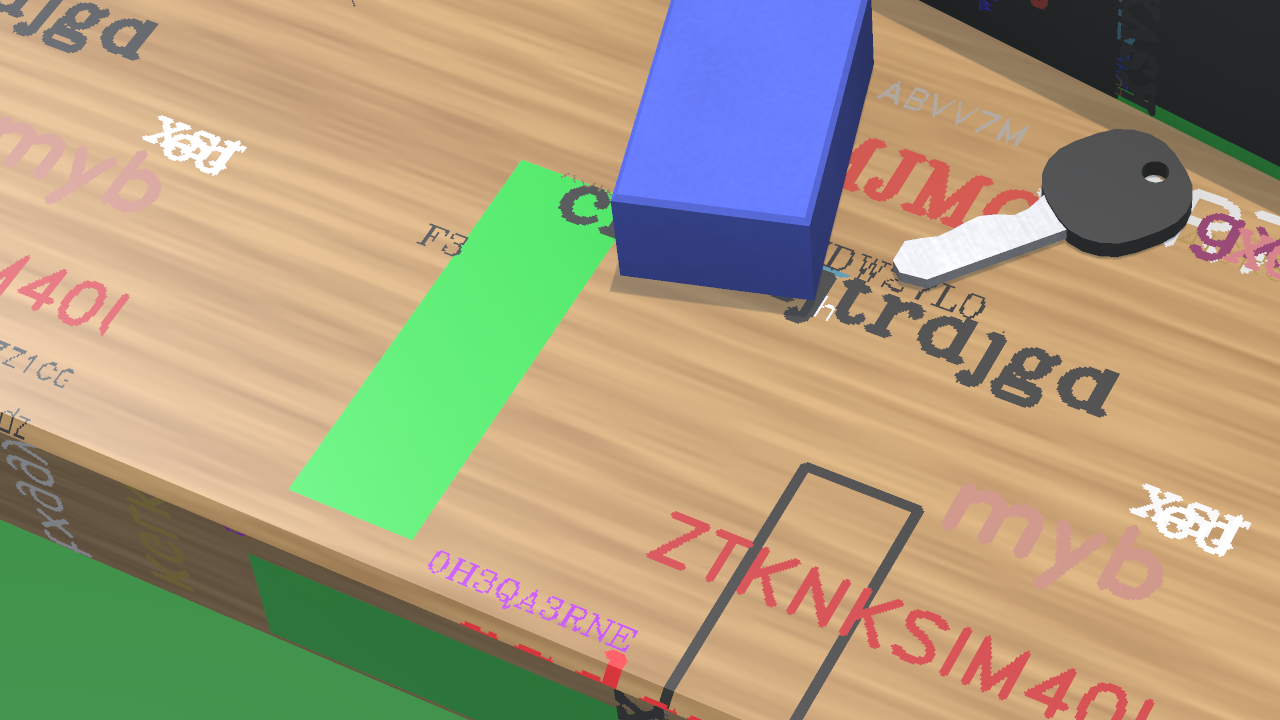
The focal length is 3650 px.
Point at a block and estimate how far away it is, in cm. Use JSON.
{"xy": [743, 143], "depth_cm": 51.8}
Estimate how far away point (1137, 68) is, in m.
0.533
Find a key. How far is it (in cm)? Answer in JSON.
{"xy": [1071, 208], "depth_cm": 52.6}
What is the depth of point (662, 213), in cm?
51.4
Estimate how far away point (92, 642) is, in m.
1.352
